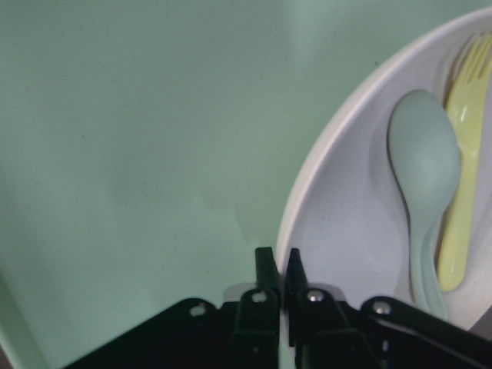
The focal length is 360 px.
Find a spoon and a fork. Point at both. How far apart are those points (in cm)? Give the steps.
Spoon: at (424, 154), depth: about 18.2 cm
Fork: at (465, 104), depth: about 19.6 cm
Gap in the image plane: about 4.1 cm
Depth gap = 19.6 - 18.2 = 1.4 cm
Straight-line distance = sqrt(gap in the image plane^2 + depth gap^2) = sqrt(4.1^2 + 1.4^2) = 4.3 cm
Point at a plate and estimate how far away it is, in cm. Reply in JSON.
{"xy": [344, 218], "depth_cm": 18.6}
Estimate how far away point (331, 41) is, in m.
0.173
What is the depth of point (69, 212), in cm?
14.0
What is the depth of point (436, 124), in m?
0.181
